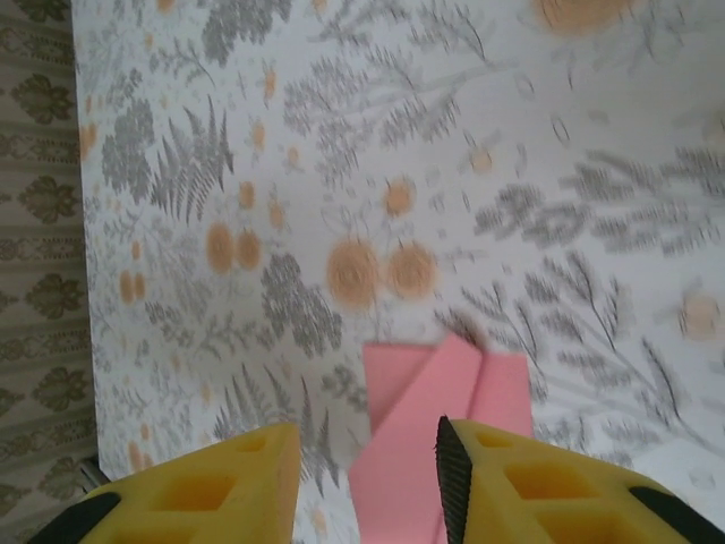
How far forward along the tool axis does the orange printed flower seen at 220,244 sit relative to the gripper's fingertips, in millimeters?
259 millimeters.

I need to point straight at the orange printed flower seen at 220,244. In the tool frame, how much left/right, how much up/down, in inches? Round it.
Left by 5 inches / down by 2 inches.

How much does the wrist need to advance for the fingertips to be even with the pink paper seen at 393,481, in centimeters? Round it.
9 centimeters.

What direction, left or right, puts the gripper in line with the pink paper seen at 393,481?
Right.

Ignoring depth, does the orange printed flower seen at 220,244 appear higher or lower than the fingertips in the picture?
Higher.

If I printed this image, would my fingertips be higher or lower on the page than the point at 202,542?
Higher.

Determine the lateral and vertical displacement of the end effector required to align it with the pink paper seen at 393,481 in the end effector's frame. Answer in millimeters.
Right by 14 millimeters / down by 118 millimeters.

